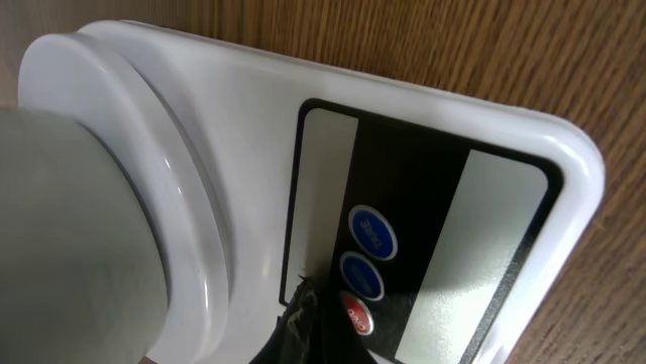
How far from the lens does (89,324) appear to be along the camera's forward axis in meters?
0.085

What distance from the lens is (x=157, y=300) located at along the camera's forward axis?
0.354 feet

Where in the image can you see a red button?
(357, 315)

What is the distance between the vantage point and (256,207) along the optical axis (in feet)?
0.327

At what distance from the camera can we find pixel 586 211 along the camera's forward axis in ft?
0.199

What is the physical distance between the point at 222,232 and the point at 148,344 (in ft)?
0.162

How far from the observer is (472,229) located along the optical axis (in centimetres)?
6.9

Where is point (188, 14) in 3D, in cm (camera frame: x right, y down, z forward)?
(-5.2, -6.4, 12.5)

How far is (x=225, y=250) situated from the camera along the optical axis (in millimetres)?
108

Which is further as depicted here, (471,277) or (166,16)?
(166,16)

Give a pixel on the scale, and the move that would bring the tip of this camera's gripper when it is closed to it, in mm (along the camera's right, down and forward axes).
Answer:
[252,101], offset (-18, -55, -8)

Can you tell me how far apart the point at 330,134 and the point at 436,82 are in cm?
3.0

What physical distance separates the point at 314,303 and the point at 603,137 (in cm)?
7.1

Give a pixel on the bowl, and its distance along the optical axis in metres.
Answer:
(70, 233), 0.084 metres

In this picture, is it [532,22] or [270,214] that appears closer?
[532,22]

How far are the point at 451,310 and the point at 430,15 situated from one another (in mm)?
71

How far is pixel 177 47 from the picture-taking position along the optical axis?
100 mm

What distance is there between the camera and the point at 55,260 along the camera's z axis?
0.261ft

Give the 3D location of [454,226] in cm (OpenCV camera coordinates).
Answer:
(2.9, 1.0, 7.1)
